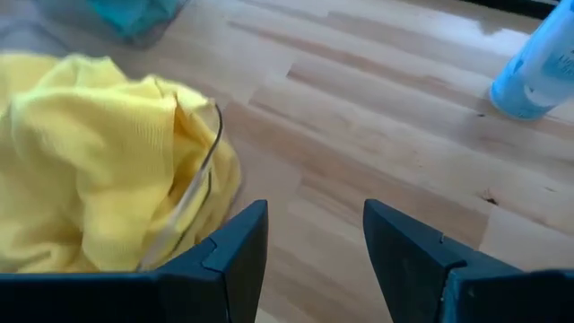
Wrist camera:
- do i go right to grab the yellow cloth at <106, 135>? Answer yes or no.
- No
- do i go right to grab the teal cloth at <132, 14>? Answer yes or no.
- No
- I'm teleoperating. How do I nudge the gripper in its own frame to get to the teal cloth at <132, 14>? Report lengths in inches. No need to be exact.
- Left: 8 in, up: 4 in, forward: 12 in
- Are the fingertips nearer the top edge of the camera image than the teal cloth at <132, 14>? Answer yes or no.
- No
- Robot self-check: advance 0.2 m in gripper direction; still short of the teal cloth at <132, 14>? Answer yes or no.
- Yes
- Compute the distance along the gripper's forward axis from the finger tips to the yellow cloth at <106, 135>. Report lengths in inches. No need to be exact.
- 3 in
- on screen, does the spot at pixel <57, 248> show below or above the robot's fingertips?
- Below
